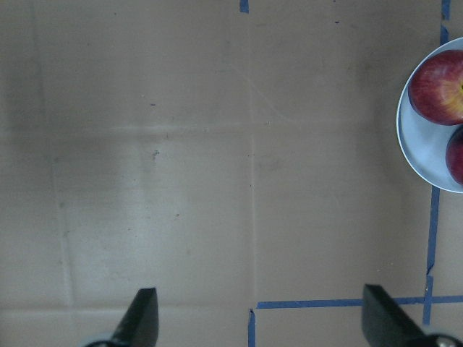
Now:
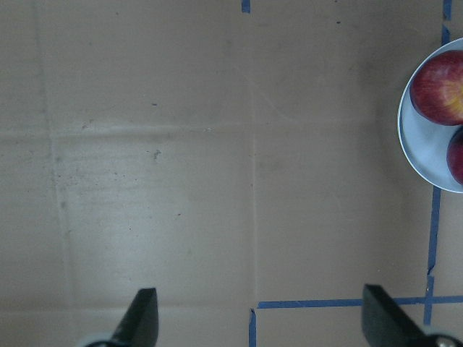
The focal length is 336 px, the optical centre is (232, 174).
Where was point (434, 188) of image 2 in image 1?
[433, 188]
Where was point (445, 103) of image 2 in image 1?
[443, 103]
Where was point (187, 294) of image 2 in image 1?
[186, 294]
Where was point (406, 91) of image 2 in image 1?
[405, 91]
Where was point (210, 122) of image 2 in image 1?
[208, 122]
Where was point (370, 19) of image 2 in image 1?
[368, 19]
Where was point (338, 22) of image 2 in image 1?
[336, 22]
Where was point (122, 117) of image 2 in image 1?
[121, 117]
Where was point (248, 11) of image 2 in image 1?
[246, 12]
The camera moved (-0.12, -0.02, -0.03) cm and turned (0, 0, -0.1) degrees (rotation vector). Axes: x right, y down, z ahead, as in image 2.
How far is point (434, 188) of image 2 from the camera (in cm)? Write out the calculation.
In image 1: (433, 188)
Lens distortion: small
Without the rotation = (433, 188) rotated by (0, 0, 0.1) degrees = (433, 188)
Shift in x = 433 − 434 = -1 px, too small to triangulate
Estimated depth ≈ 42.0 cm
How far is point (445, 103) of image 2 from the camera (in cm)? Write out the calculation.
In image 1: (443, 103)
Lens distortion: small
Without the rotation = (443, 103) rotated by (0, 0, 0.1) degrees = (443, 103)
Shift in x = 443 − 445 = -2 px, too small to triangulate
Estimated depth ≈ 33.7 cm
